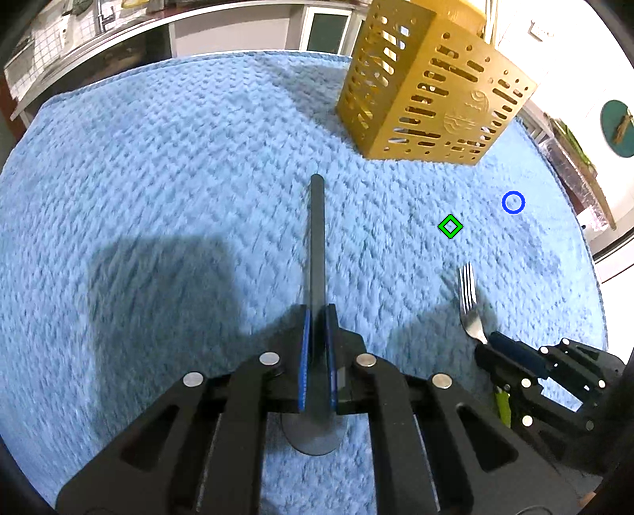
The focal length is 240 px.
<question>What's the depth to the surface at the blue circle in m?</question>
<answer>The depth of the surface at the blue circle is 0.221 m.</answer>
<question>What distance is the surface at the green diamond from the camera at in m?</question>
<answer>The surface at the green diamond sits 0.175 m from the camera.</answer>
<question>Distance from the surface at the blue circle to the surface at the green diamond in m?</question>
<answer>The vector from the surface at the green diamond to the surface at the blue circle has a length of 0.145 m.</answer>
